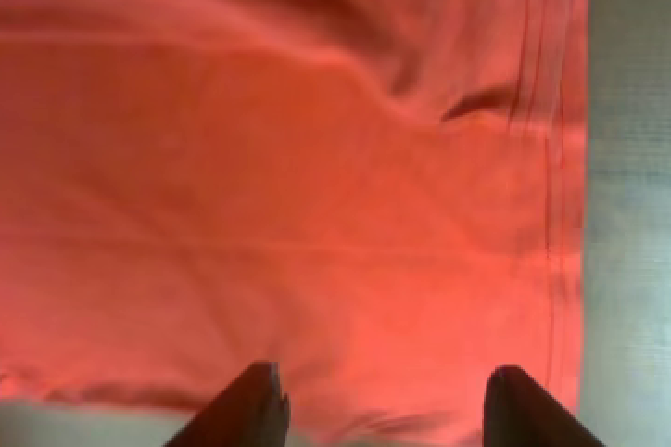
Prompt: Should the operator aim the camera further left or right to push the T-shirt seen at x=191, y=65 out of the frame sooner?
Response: right

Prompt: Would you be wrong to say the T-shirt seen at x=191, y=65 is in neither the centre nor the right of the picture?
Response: no

